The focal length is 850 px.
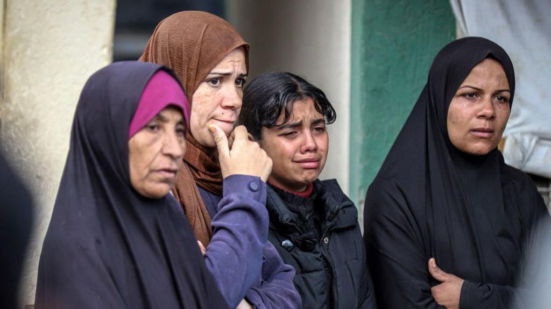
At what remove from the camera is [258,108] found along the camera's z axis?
3311 mm

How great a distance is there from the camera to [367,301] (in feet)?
10.6

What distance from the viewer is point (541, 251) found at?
12.0 feet

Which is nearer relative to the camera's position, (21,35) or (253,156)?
(253,156)

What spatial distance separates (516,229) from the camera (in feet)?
12.0

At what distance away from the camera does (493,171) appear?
3.75m

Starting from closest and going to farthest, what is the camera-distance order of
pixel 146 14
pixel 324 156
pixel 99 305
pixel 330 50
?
pixel 99 305
pixel 324 156
pixel 330 50
pixel 146 14

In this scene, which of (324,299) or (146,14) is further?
(146,14)

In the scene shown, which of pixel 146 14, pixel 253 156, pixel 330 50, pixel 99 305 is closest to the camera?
pixel 99 305

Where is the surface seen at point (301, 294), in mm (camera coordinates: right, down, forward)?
(91, 502, 3031)

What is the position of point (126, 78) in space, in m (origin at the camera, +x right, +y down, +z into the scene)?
(-0.37, -0.19, 2.12)

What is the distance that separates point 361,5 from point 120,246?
2.95 metres

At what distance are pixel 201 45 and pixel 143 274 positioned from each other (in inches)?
35.1

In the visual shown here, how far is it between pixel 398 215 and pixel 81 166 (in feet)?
5.56

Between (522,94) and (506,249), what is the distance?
4.56 feet

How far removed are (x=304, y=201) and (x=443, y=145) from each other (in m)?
0.76

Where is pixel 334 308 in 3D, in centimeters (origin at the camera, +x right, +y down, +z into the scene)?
(22, 56, 311)

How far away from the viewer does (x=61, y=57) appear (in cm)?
346

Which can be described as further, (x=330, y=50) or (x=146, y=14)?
(x=146, y=14)

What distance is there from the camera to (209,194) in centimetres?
274

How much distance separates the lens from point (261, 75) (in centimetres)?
347

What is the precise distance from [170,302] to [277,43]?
3477 mm

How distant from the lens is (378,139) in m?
4.80
